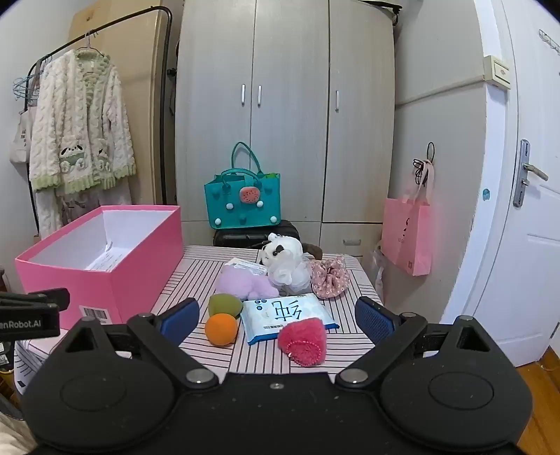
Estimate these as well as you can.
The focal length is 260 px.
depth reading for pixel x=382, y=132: 113 cm.
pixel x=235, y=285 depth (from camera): 39 cm.
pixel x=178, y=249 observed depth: 50 cm.
